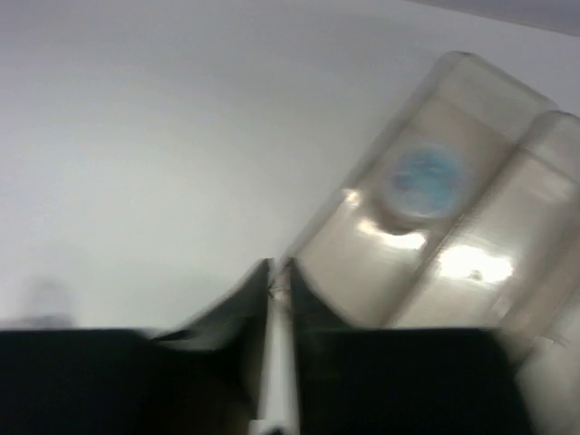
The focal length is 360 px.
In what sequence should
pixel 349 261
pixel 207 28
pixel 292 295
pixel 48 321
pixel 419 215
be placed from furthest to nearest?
1. pixel 207 28
2. pixel 48 321
3. pixel 349 261
4. pixel 419 215
5. pixel 292 295

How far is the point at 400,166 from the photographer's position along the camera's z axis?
0.26 m

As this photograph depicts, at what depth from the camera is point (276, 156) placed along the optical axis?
0.32m

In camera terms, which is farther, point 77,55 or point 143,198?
point 77,55

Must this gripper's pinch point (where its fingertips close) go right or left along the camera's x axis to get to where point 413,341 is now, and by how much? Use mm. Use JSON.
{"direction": "right", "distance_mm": 17}

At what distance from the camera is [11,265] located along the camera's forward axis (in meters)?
0.34

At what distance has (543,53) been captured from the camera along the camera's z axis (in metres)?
0.30

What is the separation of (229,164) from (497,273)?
241 millimetres

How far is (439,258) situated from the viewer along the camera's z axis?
287 mm

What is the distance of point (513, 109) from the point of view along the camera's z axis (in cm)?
29.9

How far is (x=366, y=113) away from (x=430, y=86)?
61 millimetres

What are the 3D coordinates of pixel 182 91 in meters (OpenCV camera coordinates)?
(-0.105, -0.124, 0.344)

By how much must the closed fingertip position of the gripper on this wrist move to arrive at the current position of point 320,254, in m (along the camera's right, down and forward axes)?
(0.029, 0.009, 0.151)

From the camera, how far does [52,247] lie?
33.4 centimetres

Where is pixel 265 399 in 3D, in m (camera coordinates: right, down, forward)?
(-0.006, 0.039, 0.077)

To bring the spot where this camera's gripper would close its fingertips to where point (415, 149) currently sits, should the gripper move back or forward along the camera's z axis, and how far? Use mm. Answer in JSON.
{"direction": "forward", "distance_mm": 107}

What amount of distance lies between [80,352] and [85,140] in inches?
14.83

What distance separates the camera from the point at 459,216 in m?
0.29

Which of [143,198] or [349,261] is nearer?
[349,261]

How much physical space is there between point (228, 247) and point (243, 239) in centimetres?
1.5

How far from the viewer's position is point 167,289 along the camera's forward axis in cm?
31.2

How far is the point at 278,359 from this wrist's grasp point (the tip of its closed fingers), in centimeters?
10.7

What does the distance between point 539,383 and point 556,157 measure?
0.581ft

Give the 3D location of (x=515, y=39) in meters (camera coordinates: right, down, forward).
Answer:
(0.196, -0.158, 0.310)

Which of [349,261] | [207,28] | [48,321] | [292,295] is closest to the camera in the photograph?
[292,295]

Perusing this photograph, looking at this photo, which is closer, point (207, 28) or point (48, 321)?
point (48, 321)

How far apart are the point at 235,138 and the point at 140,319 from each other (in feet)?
0.60
